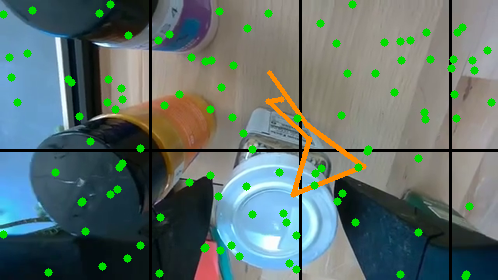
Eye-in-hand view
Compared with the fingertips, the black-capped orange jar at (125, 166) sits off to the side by 54mm left.
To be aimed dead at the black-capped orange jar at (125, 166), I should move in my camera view up.
